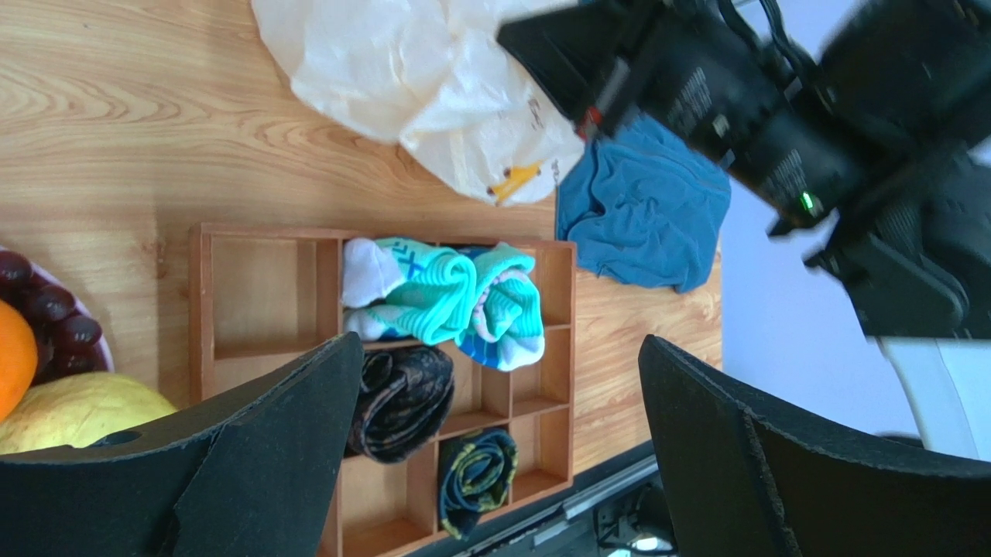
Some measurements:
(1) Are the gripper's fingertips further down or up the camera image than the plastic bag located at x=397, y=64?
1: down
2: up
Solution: 1
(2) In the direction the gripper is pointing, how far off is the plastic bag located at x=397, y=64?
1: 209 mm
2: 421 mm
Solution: 1
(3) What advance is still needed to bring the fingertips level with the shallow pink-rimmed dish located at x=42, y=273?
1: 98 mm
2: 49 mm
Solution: 1
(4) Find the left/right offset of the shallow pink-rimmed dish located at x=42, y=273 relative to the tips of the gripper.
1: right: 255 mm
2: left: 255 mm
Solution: 2
